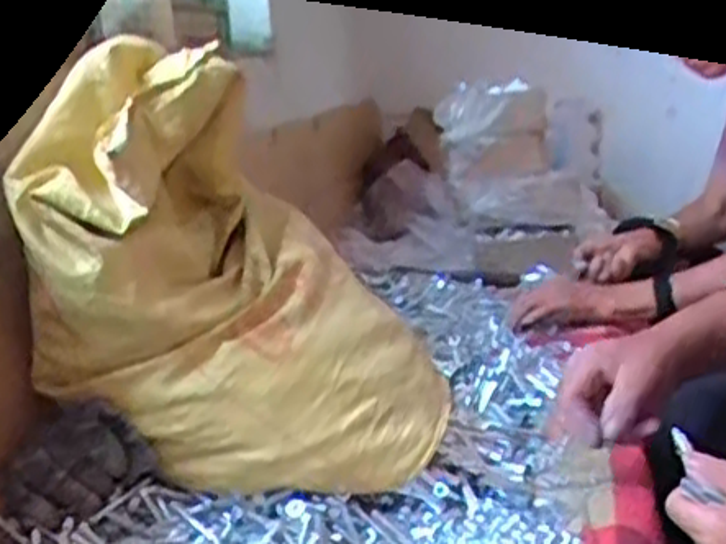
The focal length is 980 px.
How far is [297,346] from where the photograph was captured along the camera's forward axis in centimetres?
84.3

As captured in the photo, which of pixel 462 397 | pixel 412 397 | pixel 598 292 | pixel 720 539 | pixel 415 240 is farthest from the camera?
pixel 415 240

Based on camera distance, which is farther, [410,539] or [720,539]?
[410,539]

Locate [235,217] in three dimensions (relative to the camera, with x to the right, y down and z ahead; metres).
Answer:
(-0.126, -0.054, 0.971)

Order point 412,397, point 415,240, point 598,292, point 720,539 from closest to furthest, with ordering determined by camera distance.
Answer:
point 720,539 < point 412,397 < point 598,292 < point 415,240

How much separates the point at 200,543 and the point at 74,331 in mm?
191

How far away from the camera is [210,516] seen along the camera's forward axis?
0.806 meters

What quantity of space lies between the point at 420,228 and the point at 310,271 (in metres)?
1.481

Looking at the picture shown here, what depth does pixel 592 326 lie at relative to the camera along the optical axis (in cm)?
148.3

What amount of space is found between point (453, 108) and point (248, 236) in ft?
4.157

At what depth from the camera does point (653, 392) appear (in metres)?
1.058

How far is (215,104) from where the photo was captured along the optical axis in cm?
95.5

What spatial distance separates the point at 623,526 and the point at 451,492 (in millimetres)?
153

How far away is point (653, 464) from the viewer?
0.859 metres

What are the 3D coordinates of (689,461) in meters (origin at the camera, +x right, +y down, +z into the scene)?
(0.260, 0.151, 0.767)

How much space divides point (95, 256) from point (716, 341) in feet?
1.939

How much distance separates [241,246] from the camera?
3.115ft

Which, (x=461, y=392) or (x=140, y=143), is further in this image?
(x=461, y=392)

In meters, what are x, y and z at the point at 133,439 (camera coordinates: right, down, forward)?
(-0.187, 0.137, 0.807)

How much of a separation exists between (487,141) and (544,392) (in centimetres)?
107.0

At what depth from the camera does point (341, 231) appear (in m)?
2.097

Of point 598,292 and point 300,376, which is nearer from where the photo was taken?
point 300,376

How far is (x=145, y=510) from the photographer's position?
0.816 m
